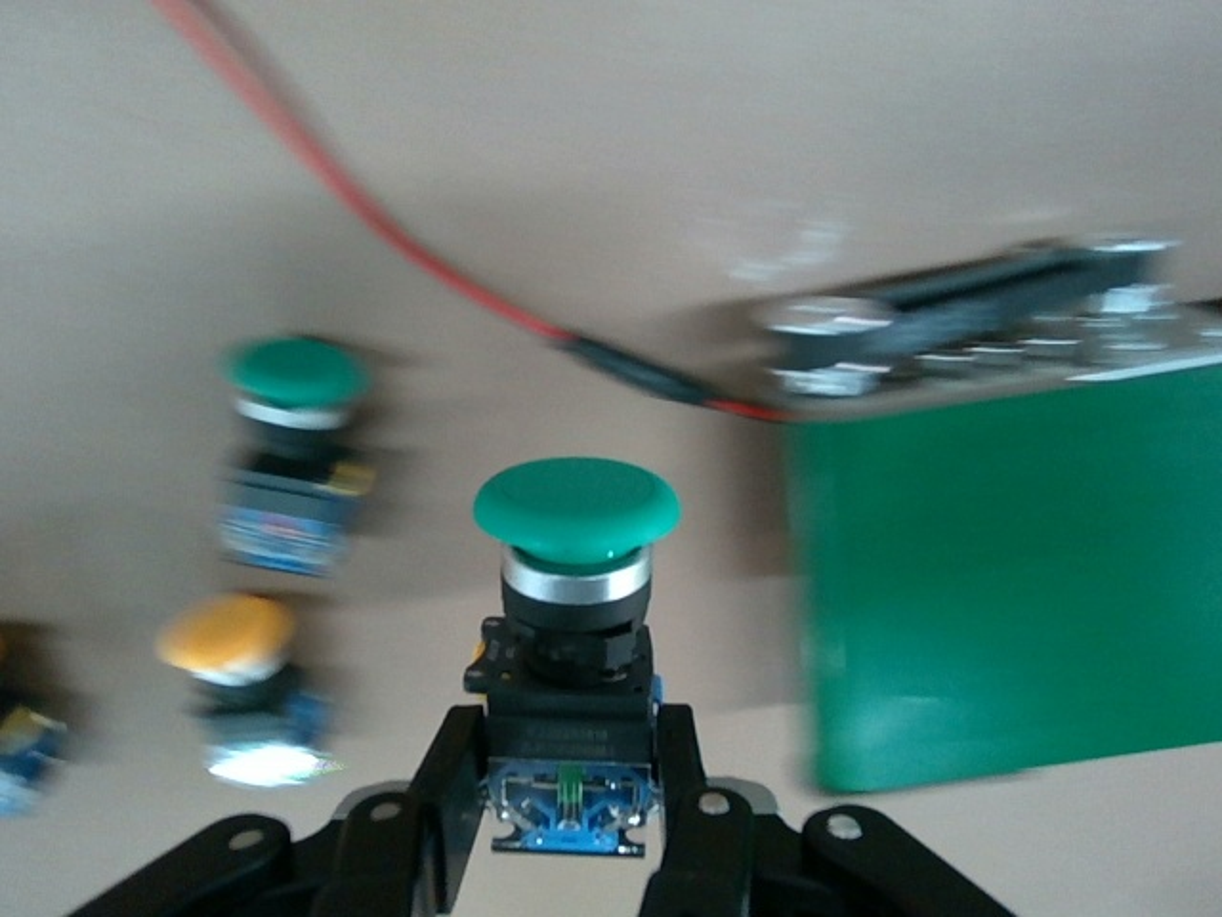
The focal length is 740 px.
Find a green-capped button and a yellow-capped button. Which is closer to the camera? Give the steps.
Green-capped button: pixel (566, 511), depth ≈ 13.3 cm
Yellow-capped button: pixel (235, 635), depth ≈ 27.9 cm
Depths: 13.3 < 27.9
Closer to the camera: green-capped button
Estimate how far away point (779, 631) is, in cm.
31.9
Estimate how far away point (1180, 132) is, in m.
0.236
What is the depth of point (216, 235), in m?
0.238
